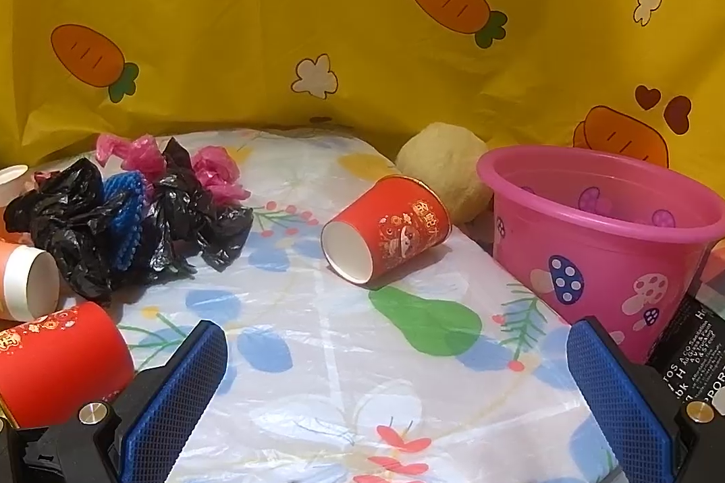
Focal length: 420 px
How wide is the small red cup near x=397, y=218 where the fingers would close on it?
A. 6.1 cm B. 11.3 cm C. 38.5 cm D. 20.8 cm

A.

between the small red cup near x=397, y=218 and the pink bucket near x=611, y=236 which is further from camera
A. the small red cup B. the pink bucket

A.

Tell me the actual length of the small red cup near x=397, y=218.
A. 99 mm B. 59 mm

A.

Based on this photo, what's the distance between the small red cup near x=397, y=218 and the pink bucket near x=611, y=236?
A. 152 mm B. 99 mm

A.

